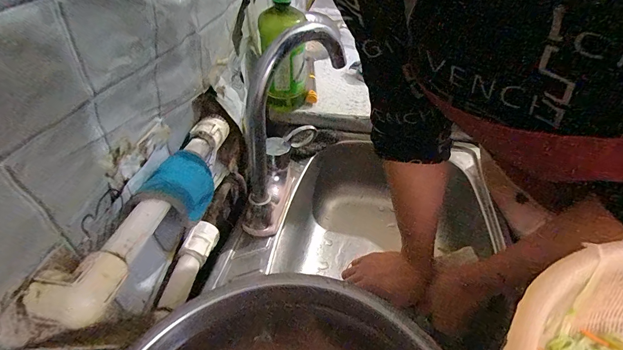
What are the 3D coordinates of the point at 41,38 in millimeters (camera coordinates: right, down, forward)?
(-165, -84, 196)

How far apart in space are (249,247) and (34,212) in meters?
0.296

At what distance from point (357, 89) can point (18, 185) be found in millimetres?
699

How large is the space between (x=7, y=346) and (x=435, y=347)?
11.85 inches

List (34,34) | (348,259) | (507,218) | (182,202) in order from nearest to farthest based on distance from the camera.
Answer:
(34,34) < (182,202) < (507,218) < (348,259)

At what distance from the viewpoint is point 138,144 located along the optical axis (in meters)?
0.327

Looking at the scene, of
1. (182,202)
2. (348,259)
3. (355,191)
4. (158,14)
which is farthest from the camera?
(355,191)

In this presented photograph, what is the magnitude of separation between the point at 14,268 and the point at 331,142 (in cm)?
54.0

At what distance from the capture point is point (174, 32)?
0.310m

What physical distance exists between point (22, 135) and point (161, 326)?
177 mm

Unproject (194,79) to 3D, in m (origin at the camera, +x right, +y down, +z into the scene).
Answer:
(-0.138, -0.114, 0.383)

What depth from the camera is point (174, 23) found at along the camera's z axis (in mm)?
305

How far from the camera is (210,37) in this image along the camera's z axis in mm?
384

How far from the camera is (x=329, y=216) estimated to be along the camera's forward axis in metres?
0.730

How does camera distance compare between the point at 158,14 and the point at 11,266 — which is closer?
the point at 11,266

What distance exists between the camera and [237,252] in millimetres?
480

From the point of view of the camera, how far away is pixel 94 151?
0.267m

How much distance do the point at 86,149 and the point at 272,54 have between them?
20.6 centimetres

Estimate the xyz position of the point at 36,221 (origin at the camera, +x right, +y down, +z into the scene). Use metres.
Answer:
(-0.187, 0.032, 0.223)

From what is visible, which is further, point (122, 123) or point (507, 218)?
point (507, 218)

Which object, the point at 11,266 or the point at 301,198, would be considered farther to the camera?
the point at 301,198

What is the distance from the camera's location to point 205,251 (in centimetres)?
39.6

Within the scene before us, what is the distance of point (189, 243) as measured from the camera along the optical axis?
0.387 metres
